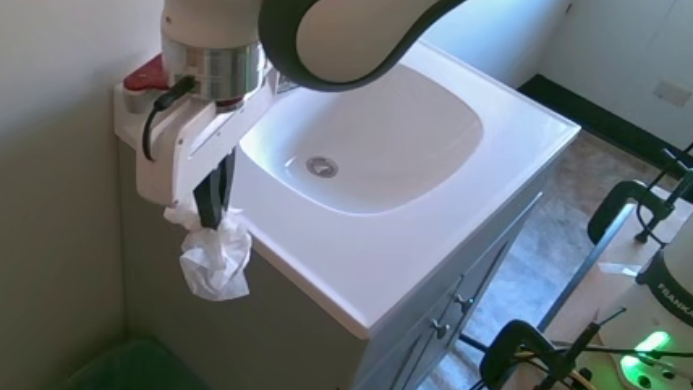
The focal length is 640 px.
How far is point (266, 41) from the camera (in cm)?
42.9
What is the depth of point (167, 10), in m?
0.506
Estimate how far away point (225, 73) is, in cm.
51.5
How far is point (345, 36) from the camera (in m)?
0.403
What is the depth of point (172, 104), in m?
0.503
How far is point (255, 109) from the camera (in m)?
0.626
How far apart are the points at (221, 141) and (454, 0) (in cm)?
24.8
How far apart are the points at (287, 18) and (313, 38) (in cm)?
2.1
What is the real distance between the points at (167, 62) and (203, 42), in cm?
4.6
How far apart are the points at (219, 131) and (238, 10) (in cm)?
12.0
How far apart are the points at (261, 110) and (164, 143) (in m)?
0.165
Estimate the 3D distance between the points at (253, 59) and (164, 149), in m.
0.104
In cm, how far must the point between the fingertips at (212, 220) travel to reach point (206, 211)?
2.3
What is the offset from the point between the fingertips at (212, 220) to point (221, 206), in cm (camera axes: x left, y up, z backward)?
-1.0, 1.6, 2.2
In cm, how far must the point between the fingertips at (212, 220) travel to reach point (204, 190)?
5.6
